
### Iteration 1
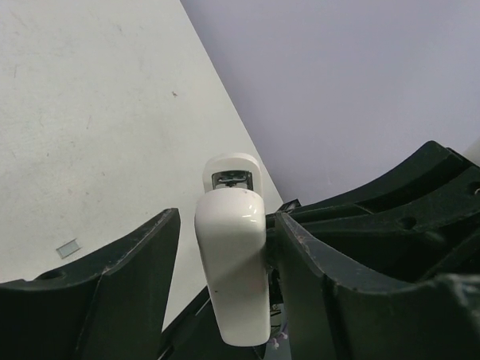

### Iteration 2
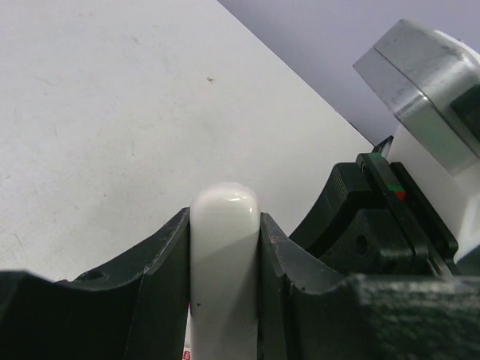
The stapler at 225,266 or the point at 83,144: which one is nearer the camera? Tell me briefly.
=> The stapler at 225,266.
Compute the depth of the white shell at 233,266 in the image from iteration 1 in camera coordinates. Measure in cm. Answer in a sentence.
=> The white shell at 233,266 in the image from iteration 1 sits about 13 cm away.
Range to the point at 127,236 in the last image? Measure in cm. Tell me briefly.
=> Depth: 39 cm.
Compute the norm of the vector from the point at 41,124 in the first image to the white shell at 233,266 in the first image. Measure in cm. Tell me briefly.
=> Around 36 cm, point to point.
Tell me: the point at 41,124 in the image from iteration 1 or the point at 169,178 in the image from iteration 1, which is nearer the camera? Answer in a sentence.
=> The point at 41,124 in the image from iteration 1 is in front.
